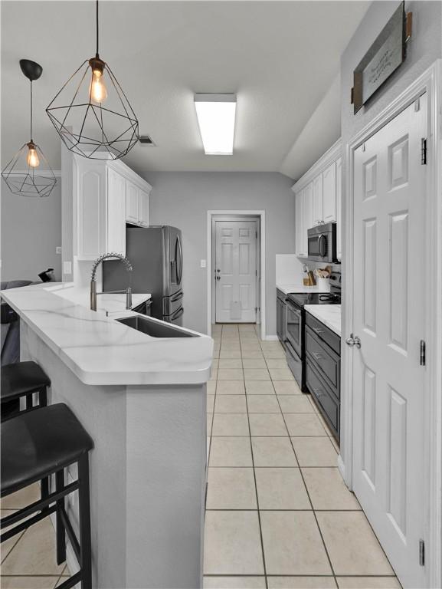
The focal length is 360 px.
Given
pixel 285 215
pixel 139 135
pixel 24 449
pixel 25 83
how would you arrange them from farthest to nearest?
pixel 285 215, pixel 139 135, pixel 25 83, pixel 24 449

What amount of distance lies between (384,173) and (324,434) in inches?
74.7

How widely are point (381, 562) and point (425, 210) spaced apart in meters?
1.45

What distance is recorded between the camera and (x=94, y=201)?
3.59 meters

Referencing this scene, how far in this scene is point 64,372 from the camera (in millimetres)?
1413

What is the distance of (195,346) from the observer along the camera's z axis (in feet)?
3.92

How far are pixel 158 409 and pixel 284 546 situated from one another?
1103mm

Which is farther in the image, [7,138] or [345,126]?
[7,138]

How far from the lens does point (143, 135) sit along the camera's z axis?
3828 millimetres

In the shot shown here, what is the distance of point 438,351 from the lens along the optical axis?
116cm

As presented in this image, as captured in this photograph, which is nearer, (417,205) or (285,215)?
(417,205)

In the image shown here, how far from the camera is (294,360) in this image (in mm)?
3797

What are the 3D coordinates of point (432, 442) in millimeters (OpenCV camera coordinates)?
(701, 492, 1187)

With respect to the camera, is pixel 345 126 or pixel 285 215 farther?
pixel 285 215

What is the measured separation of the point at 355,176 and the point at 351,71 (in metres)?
0.71

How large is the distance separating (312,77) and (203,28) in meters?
0.95

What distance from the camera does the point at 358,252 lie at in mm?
1868

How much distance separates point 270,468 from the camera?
2215 millimetres

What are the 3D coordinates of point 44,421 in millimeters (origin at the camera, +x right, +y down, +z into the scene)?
(-585, 419, 1183)

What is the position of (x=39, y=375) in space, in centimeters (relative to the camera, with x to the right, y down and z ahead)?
(-86, 38, 169)

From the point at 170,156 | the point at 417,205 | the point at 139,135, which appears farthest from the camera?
the point at 170,156

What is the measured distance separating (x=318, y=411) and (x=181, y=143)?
3.20m

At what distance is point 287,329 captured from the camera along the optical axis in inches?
171
